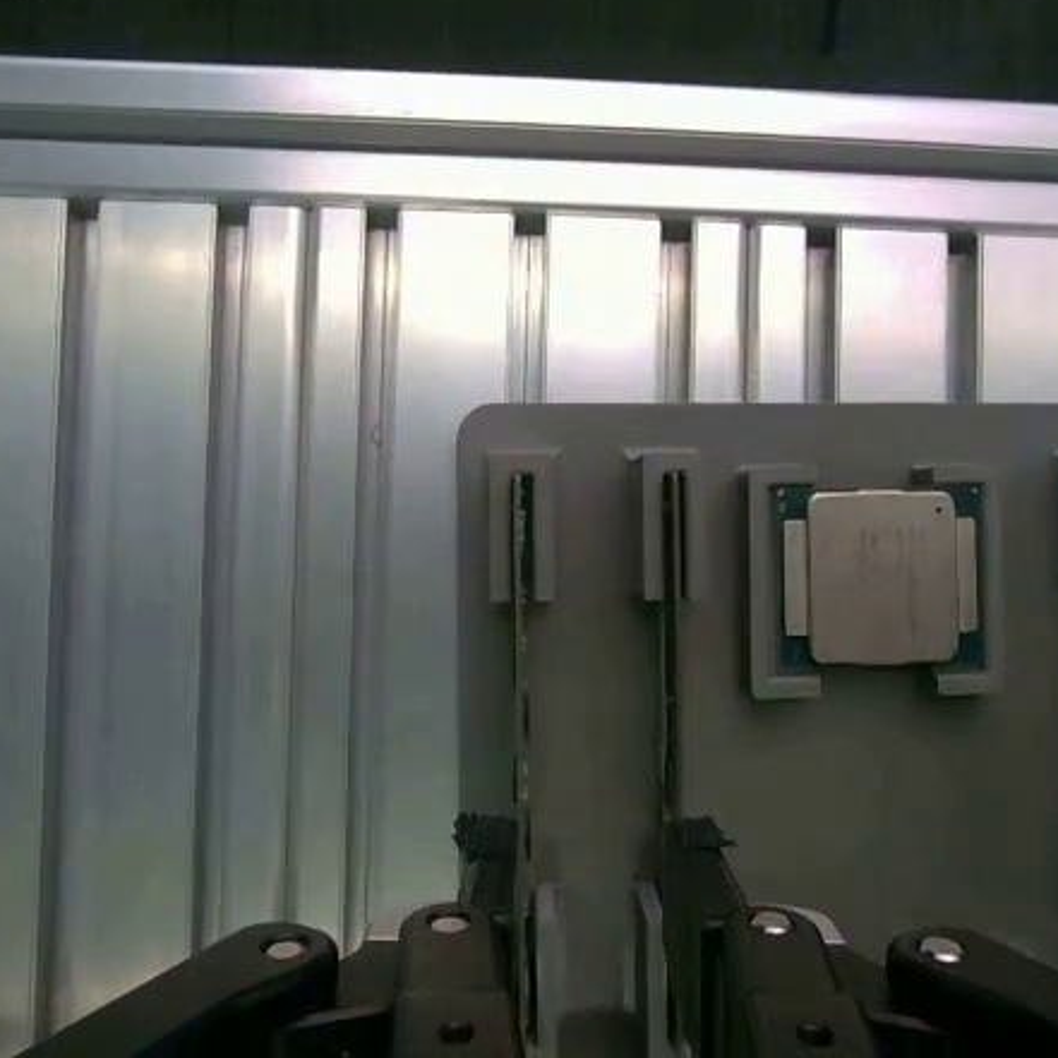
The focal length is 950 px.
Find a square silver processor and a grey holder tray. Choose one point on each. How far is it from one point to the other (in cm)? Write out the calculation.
Square silver processor: pixel (879, 576), depth ≈ 23.3 cm
Grey holder tray: pixel (860, 795), depth ≈ 24.5 cm
Offset in the image plane ≈ 5.8 cm
Depth offset = 24.5 − 23.3 = 1.2 cm
Distance = √(offset in the image plane² + depth offset²) = √(5.8² + 1.2²) = 5.9 cm
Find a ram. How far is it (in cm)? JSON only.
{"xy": [519, 627], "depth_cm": 22.4}
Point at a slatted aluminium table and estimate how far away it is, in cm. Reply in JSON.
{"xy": [92, 576], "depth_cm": 24.7}
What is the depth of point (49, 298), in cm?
24.9
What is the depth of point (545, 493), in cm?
22.2
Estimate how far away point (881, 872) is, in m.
0.245
